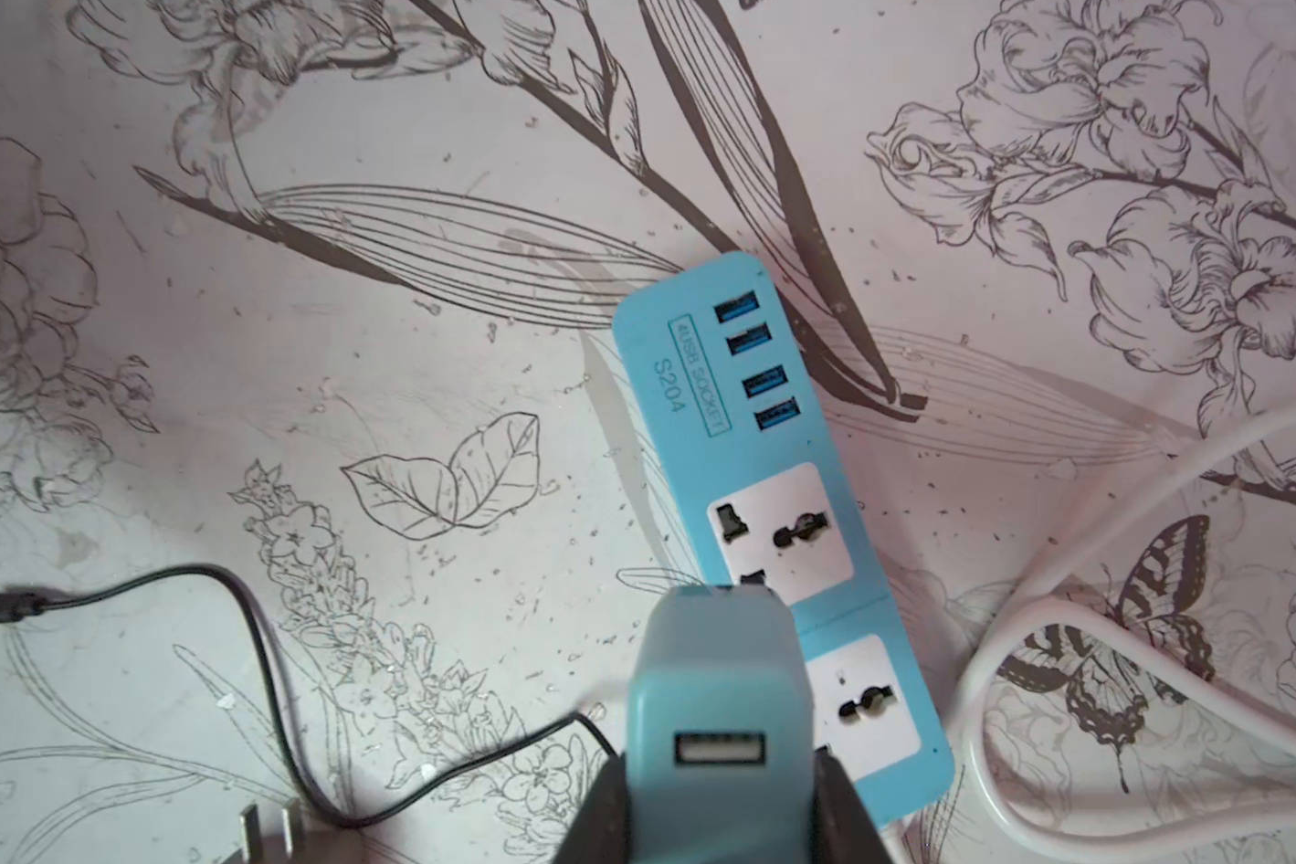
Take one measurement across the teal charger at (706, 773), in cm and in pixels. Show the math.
Actual span ≈ 2.6 cm
Edge pixels: (627, 774), (813, 773)
Apparent span = √((813 - 627)² + (774 - 773)²) = 186 px
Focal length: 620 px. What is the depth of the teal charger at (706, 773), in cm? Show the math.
Distance = focal length · actual span / apparent span = 620 · 2.6 / 186 = 8.7 cm
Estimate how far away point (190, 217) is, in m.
0.206
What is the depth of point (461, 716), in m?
0.203
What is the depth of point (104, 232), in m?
0.205
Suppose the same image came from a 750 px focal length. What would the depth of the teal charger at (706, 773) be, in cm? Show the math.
Distance = focal length · actual span / apparent span = 750 · 2.6 / 186 = 10.5 cm
